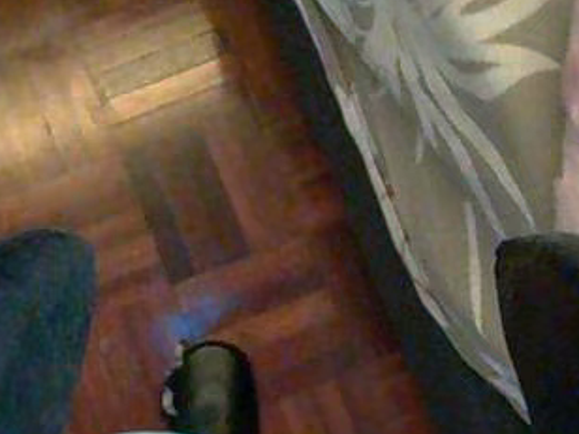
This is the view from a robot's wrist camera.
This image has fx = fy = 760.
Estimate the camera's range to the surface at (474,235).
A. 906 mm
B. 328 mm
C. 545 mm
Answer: B. 328 mm
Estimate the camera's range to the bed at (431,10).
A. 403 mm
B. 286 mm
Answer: B. 286 mm
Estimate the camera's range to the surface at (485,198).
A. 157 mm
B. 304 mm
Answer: B. 304 mm
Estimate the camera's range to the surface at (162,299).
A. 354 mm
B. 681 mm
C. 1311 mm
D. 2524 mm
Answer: B. 681 mm
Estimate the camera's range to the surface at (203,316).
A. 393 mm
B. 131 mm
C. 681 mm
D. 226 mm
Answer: C. 681 mm
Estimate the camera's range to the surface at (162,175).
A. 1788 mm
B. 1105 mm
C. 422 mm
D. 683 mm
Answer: D. 683 mm
